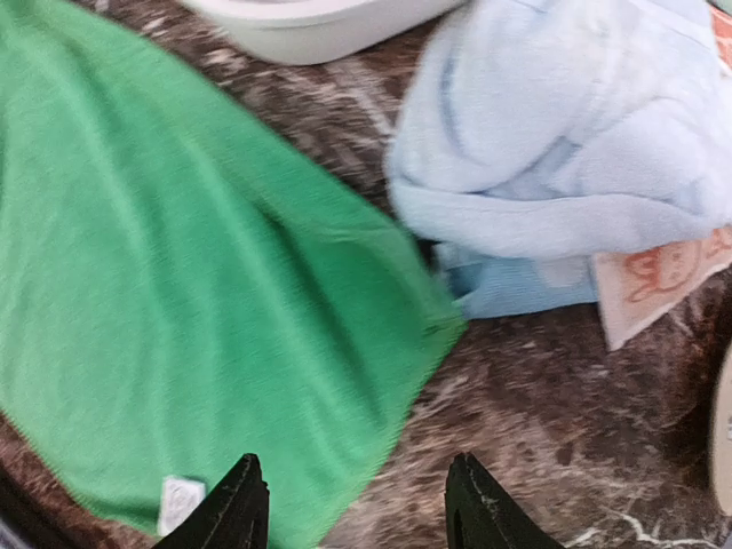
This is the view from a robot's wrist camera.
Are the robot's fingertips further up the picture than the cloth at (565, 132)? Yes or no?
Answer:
no
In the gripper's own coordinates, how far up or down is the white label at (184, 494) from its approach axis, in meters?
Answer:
down 0.110 m
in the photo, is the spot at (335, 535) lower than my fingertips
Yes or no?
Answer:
yes
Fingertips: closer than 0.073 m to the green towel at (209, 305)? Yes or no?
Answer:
no
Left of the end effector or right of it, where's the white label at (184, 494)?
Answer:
left
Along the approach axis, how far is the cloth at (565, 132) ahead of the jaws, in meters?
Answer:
0.126 m
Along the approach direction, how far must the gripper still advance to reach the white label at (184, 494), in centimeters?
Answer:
5.3 cm
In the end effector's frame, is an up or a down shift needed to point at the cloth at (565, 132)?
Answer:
up
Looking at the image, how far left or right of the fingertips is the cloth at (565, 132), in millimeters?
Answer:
right 107 mm
